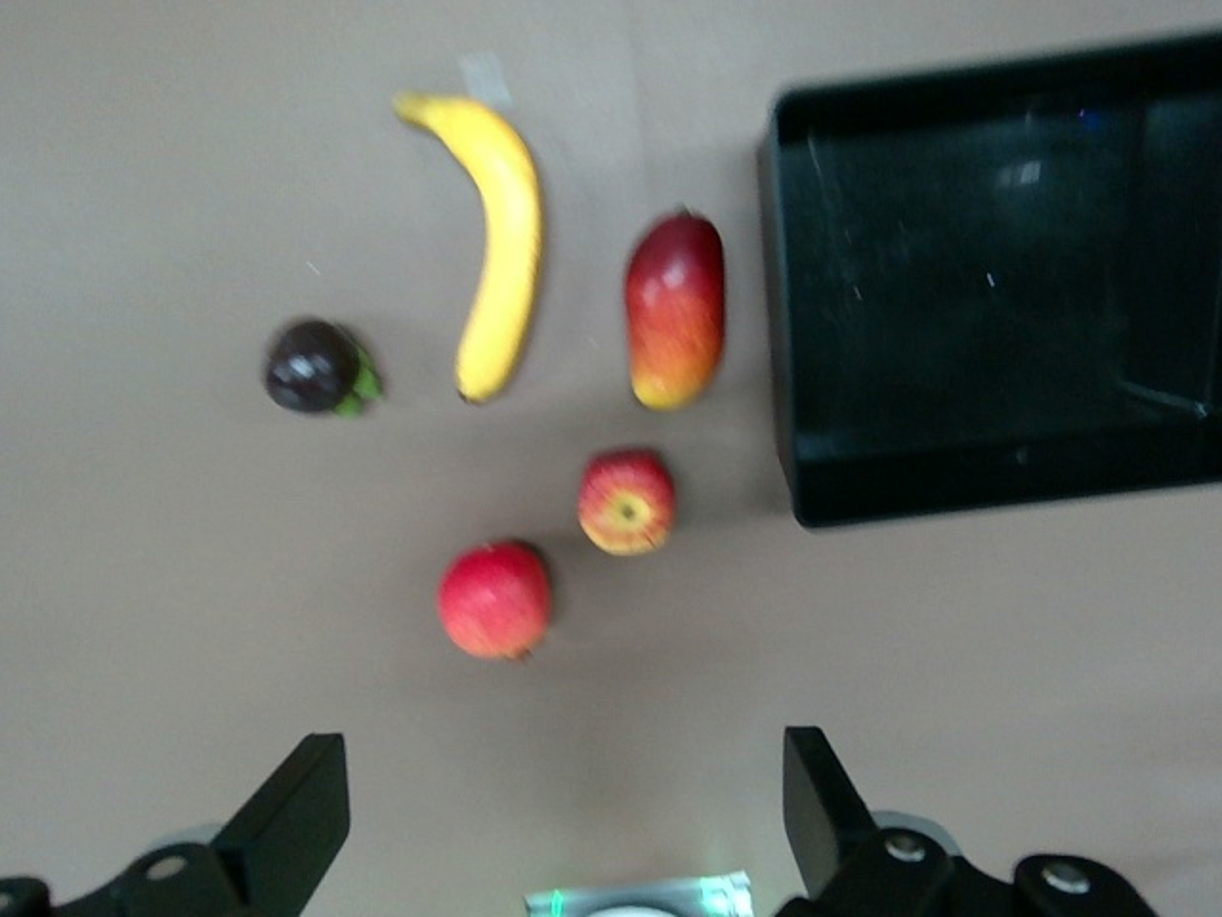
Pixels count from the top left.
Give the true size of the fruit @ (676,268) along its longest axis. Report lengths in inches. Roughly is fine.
That's around 5 in.

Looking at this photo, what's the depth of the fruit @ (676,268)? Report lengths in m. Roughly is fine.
About 0.43 m from the camera.

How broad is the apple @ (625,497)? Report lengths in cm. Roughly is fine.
About 6 cm across.

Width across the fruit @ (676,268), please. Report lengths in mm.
Looks like 59 mm.

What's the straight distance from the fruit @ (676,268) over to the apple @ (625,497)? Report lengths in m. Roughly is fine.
approx 0.14 m

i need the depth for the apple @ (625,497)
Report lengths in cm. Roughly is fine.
47 cm or so.

